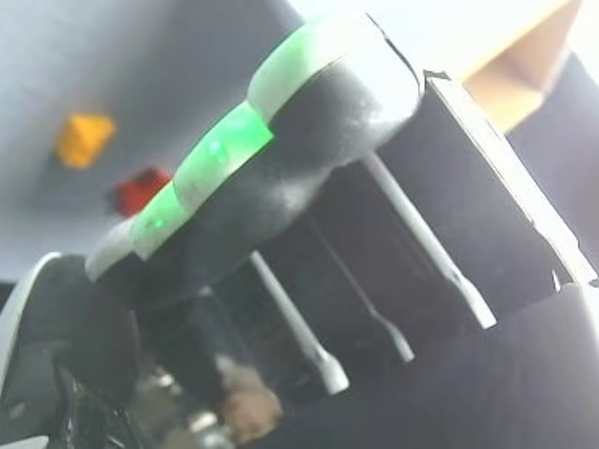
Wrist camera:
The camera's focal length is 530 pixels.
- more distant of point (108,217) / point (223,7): point (108,217)
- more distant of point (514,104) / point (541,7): point (514,104)
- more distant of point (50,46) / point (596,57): point (596,57)
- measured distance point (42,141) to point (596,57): 21.0 inches
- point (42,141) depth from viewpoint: 15.8 inches
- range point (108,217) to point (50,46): 8.9 inches
